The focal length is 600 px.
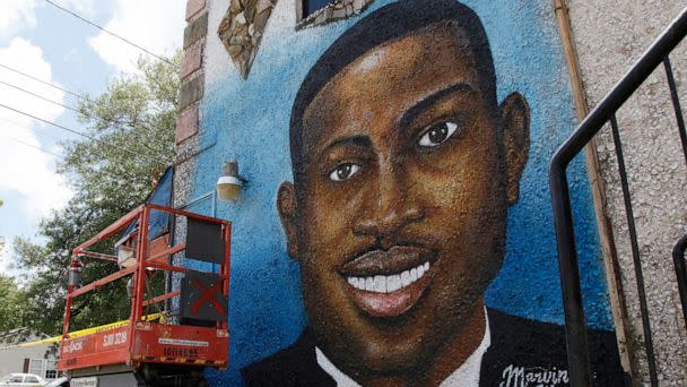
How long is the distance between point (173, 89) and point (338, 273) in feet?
55.2

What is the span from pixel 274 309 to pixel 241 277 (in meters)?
0.72

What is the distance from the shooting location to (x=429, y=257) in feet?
16.5

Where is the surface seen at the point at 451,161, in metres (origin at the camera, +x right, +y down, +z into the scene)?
(0.92, -0.27, 5.06)

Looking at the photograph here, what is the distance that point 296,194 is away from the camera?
20.9ft

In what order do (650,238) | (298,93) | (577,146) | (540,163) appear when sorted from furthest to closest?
(298,93), (540,163), (650,238), (577,146)

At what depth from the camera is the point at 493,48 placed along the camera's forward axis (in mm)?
5051

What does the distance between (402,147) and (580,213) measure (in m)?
1.73

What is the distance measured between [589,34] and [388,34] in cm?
196

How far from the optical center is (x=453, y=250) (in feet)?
16.0

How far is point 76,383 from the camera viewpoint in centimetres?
605

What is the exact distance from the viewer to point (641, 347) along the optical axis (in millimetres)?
3754

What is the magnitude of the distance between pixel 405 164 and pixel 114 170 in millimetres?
15611

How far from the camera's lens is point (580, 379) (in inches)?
72.7

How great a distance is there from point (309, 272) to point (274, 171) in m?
1.30

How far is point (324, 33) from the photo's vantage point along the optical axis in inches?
256

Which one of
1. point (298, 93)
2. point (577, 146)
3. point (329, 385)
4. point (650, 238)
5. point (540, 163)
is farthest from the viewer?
point (298, 93)

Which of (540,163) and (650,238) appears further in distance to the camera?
(540,163)

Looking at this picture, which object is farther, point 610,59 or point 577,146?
point 610,59

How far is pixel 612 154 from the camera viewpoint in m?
4.21

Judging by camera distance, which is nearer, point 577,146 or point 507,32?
point 577,146

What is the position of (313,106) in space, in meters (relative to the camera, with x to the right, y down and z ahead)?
(-0.32, -0.92, 6.38)

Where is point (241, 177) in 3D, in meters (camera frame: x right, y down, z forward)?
(-1.21, -0.19, 7.04)
